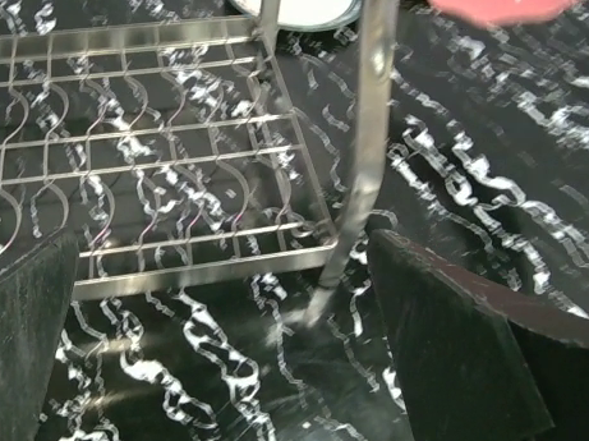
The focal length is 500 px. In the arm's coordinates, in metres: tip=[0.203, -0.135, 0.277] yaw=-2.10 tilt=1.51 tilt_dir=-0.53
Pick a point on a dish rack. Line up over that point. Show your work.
Dish rack: at (150, 138)
Where the gripper would land: (218, 426)
Gap right in the image ≈ -0.081 m
Gap up in the image ≈ 0.275 m
Image right, in the arm's axes = (cos(yaw), sin(yaw)) = (cos(-2.10), sin(-2.10)) = (-0.505, -0.863)
Image up, in the arm's axes = (-sin(yaw), cos(yaw)) = (0.863, -0.505)
Move = gap right · image right + gap up · image up = -0.081 · (-0.505, -0.863) + 0.275 · (0.863, -0.505) = (0.278, -0.069) m
Target = tip + move = (0.203, -0.135) + (0.278, -0.069) = (0.481, -0.204) m
Distance to move = √(0.278² + (-0.069)²) = 0.286 m
Lined up before the move (within 0.02 m)? 0.286 ≥ 0.02, so no
